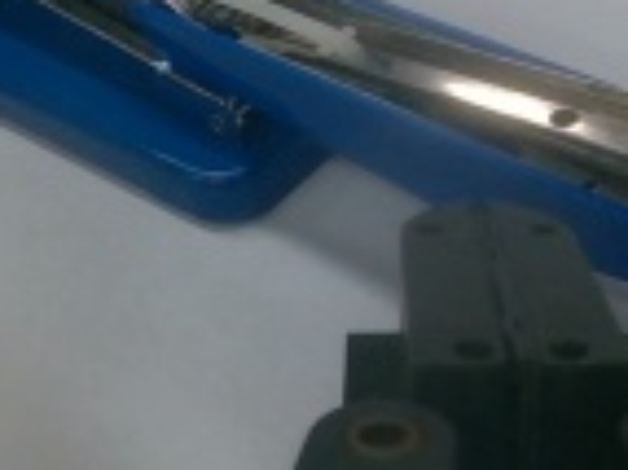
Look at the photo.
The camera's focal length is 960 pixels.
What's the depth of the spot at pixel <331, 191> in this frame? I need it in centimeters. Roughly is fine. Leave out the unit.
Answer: 18
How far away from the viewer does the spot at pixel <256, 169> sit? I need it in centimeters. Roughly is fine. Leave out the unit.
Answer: 17
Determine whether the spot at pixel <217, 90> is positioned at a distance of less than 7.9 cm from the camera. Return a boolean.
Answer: False
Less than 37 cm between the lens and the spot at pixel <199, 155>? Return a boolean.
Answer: True
